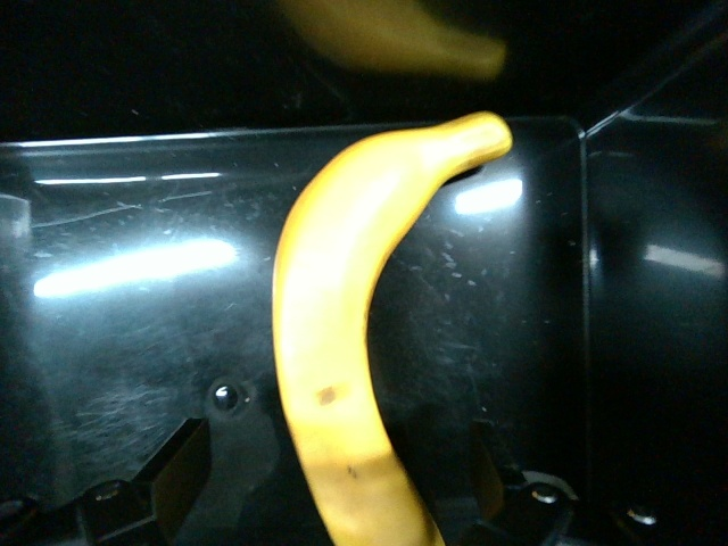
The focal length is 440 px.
The left-right offset of the banana near column 362, row 34 with respect to the end effector is 0.9 centimetres to the right.
The camera sees the banana near column 362, row 34 at a depth of 12.1 centimetres.
For the jaws to point directly at the banana near column 362, row 34, the camera frame direction is up.
